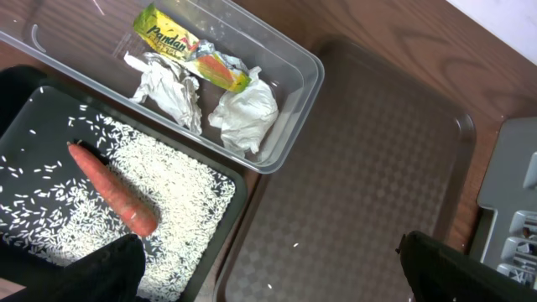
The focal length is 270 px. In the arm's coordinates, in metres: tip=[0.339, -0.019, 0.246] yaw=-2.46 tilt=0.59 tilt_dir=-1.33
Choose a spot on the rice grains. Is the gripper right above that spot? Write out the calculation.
Rice grains: at (172, 197)
Where the gripper would land: (214, 192)
Gap right in the image ~ -0.049 m
Gap up in the image ~ -0.007 m
Image right, in the arm's axes = (cos(yaw), sin(yaw)) = (cos(-2.46), sin(-2.46)) = (-0.777, -0.630)
Image up, in the arm's axes = (-sin(yaw), cos(yaw)) = (0.630, -0.777)
Move = gap right * image right + gap up * image up = -0.049 * (-0.777, -0.630) + (-0.007) * (0.630, -0.777) = (0.034, 0.036) m
New position = tip + move = (0.339, -0.019) + (0.034, 0.036) = (0.373, 0.017) m
Distance to move = sqrt(0.034**2 + 0.036**2) = 0.050 m
Lined up (within 0.02 m)? 0.050 >= 0.02, so no
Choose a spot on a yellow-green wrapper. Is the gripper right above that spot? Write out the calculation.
Yellow-green wrapper: at (189, 51)
Where the gripper would land: (214, 192)
Gap right in the image ~ -0.034 m
Gap up in the image ~ 0.163 m
Image right, in the arm's axes = (cos(yaw), sin(yaw)) = (cos(-2.46), sin(-2.46)) = (-0.777, -0.630)
Image up, in the arm's axes = (-sin(yaw), cos(yaw)) = (0.630, -0.777)
Move = gap right * image right + gap up * image up = -0.034 * (-0.777, -0.630) + 0.163 * (0.630, -0.777) = (0.129, -0.105) m
New position = tip + move = (0.339, -0.019) + (0.129, -0.105) = (0.468, -0.124) m
Distance to move = sqrt(0.129**2 + (-0.105)**2) = 0.166 m
Lined up (within 0.02 m)? 0.166 >= 0.02, so no
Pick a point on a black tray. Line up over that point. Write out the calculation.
Black tray: at (38, 113)
Where the gripper would land: (214, 192)
Gap right in the image ~ -0.191 m
Gap up in the image ~ 0.087 m
Image right, in the arm's axes = (cos(yaw), sin(yaw)) = (cos(-2.46), sin(-2.46)) = (-0.777, -0.630)
Image up, in the arm's axes = (-sin(yaw), cos(yaw)) = (0.630, -0.777)
Move = gap right * image right + gap up * image up = -0.191 * (-0.777, -0.630) + 0.087 * (0.630, -0.777) = (0.203, 0.053) m
New position = tip + move = (0.339, -0.019) + (0.203, 0.053) = (0.542, 0.034) m
Distance to move = sqrt(0.203**2 + 0.053**2) = 0.210 m
Already lined up (within 0.02 m)? 0.210 >= 0.02, so no
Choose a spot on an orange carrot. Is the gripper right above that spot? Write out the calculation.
Orange carrot: at (113, 197)
Where the gripper would land: (214, 192)
Gap right in the image ~ -0.108 m
Gap up in the image ~ -0.004 m
Image right, in the arm's axes = (cos(yaw), sin(yaw)) = (cos(-2.46), sin(-2.46)) = (-0.777, -0.630)
Image up, in the arm's axes = (-sin(yaw), cos(yaw)) = (0.630, -0.777)
Move = gap right * image right + gap up * image up = -0.108 * (-0.777, -0.630) + (-0.004) * (0.630, -0.777) = (0.081, 0.071) m
New position = tip + move = (0.339, -0.019) + (0.081, 0.071) = (0.420, 0.052) m
Distance to move = sqrt(0.081**2 + 0.071**2) = 0.108 m
Lined up (within 0.02 m)? 0.108 >= 0.02, so no
